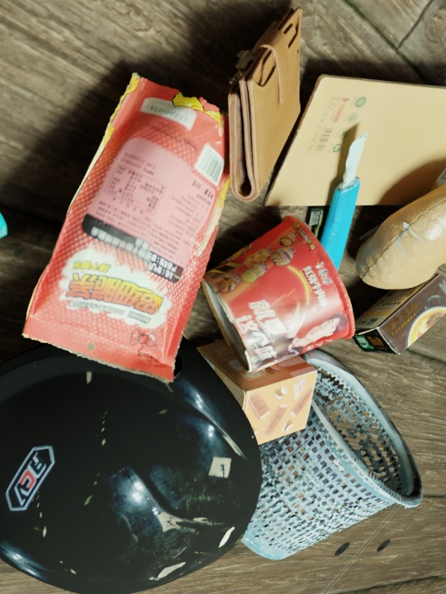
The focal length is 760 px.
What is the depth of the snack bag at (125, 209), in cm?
56.5
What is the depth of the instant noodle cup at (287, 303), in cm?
74.4
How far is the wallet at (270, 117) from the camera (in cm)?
60.2
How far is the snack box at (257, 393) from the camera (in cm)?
80.4
